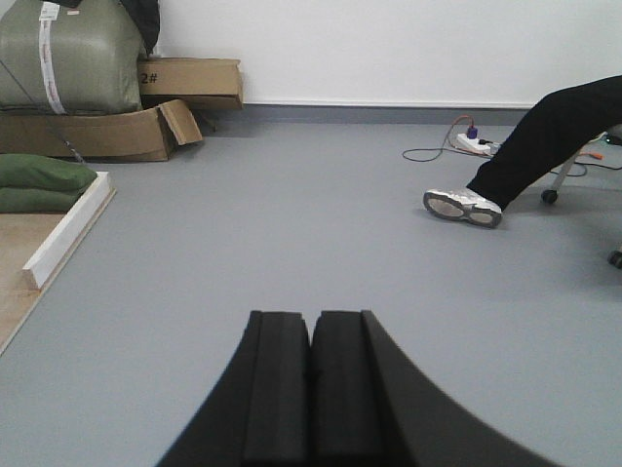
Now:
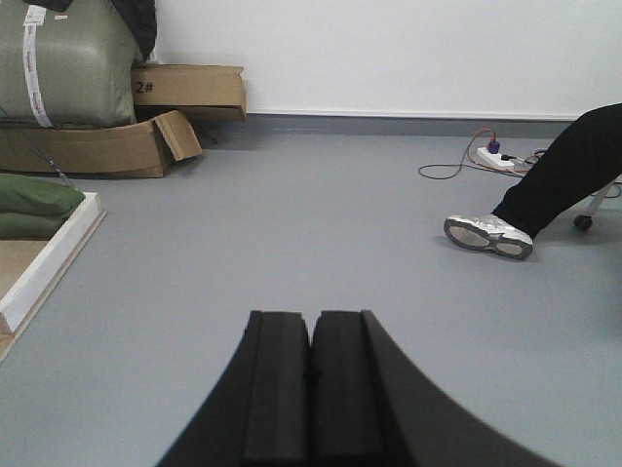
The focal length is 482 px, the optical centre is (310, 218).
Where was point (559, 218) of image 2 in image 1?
[527, 192]
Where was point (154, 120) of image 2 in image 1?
[159, 107]
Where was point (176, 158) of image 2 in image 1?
[179, 143]
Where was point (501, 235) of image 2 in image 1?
[473, 205]
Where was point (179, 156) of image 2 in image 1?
[182, 141]
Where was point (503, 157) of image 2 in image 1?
[480, 141]
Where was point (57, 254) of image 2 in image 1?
[75, 224]
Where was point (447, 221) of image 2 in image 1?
[425, 194]
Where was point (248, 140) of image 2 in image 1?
[244, 129]
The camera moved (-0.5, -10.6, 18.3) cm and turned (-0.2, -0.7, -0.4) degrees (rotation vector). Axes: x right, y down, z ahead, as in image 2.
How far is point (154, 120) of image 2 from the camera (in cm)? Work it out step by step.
Match in image 1: (159, 107)
Lens distortion: small
With the camera's turn undone = (159, 107) rotated by (0.2, 0.7, 0.4) degrees = (166, 105)
Parallax in y = 105 − 120 = -15 px
Pixels from centre = 105 − 218 = -113 px
Depth = (focal length × move down − pixels from centre × move ahead) ÷ parallax = (482 × (-10.6) − (-113) × 18.3) ÷ (-15) = (-5109.2 − (-2067.9)) ÷ (-15) = -3041.3 ÷ (-15) = 202.8 cm
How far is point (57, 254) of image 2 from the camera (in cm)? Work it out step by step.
Match in image 1: (75, 224)
Lens distortion: small
With the camera's turn undone = (75, 224) rotated by (0.2, 0.7, 0.4) degrees = (82, 221)
Parallax in y = 221 − 254 = -33 px
Pixels from centre = 221 − 218 = 3 px
Depth = (focal length × move down − pixels from centre × move ahead) ÷ parallax = (482 × (-10.6) − 3 × 18.3) ÷ (-33) = (-5109.2 − 54.9) ÷ (-33) = -5164.1 ÷ (-33) = 156.5 cm
